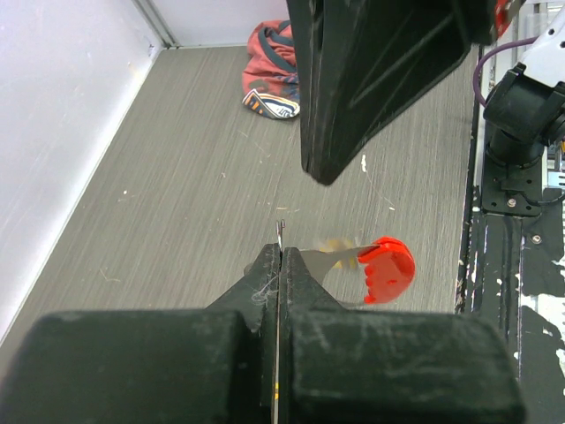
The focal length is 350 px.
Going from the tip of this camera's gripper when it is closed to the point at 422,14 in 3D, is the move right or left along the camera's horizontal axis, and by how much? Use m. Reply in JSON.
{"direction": "right", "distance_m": 0.052}

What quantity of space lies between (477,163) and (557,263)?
0.544 ft

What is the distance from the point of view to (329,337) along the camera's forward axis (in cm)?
3.3

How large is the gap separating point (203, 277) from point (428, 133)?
42.3 centimetres

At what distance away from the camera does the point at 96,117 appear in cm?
74.0

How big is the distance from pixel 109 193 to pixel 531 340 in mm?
719

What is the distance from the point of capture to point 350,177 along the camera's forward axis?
54.9 centimetres

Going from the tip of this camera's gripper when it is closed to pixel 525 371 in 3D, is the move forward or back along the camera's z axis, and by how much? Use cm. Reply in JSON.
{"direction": "forward", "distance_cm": 23.0}

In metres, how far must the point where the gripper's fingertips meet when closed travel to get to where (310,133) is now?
0.05

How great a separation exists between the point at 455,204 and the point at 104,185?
2.113 ft

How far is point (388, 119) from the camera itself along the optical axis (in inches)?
5.86

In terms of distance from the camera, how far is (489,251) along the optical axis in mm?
444

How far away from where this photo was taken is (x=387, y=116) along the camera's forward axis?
14.7 centimetres

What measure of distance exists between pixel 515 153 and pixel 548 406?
0.972 ft

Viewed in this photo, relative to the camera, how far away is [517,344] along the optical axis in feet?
1.29

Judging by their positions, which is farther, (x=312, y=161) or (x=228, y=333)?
(x=312, y=161)

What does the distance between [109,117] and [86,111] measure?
0.06 meters

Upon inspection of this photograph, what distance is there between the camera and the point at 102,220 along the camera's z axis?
0.66m

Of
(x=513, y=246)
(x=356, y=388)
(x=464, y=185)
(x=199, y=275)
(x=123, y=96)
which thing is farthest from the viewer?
(x=123, y=96)

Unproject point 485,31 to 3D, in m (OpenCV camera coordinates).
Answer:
(0.073, -0.066, 0.124)

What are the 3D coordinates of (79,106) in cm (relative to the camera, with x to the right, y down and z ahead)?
(-41.6, -21.9, 70.0)

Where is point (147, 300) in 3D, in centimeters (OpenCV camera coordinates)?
(-21.7, 14.1, 55.6)

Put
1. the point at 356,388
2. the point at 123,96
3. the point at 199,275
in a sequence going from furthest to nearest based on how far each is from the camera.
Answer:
the point at 123,96 > the point at 199,275 > the point at 356,388

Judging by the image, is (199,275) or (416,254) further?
(199,275)

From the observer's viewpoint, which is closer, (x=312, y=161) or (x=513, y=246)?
(x=312, y=161)

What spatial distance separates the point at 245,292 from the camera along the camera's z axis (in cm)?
9.2

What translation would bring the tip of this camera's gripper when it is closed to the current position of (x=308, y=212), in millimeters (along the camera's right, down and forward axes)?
(43, -19, 394)
